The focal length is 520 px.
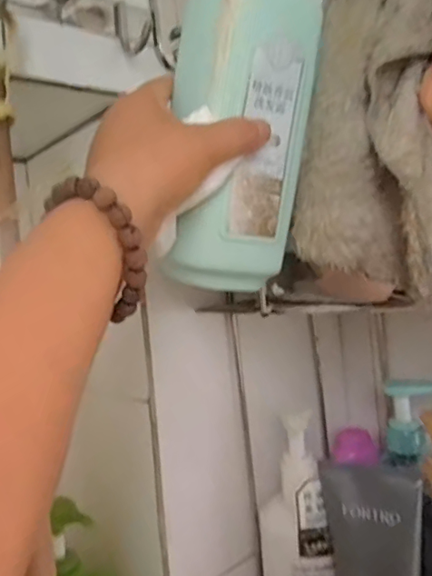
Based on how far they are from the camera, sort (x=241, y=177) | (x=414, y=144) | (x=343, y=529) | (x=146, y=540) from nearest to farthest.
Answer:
(x=414, y=144) < (x=241, y=177) < (x=343, y=529) < (x=146, y=540)

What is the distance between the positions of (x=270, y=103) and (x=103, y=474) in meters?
0.35

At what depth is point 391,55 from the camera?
10.58 inches

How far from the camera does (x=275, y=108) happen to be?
302 mm

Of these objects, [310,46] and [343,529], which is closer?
[310,46]

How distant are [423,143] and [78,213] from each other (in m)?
0.19

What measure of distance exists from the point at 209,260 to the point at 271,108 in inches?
3.82

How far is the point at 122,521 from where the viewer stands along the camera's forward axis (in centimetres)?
47.6

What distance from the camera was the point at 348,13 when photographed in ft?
0.95

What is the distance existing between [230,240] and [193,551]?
0.32 m

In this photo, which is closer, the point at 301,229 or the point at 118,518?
the point at 301,229

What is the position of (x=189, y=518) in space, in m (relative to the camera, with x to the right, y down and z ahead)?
(-0.025, 0.205, 0.484)

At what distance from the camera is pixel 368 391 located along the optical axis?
1.912 feet

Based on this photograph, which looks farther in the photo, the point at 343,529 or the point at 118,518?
the point at 118,518

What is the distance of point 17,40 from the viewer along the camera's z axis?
464 mm

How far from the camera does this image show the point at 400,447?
0.49m

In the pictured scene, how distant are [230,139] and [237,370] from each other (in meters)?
0.26

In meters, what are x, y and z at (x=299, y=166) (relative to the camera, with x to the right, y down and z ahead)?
(0.052, -0.076, 0.323)

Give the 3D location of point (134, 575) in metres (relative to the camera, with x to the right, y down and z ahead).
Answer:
(-0.071, 0.249, 0.470)

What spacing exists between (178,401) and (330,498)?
0.14 metres

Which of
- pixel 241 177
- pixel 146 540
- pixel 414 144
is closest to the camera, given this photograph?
pixel 414 144

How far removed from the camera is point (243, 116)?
0.29 m

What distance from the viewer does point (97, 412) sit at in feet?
1.55
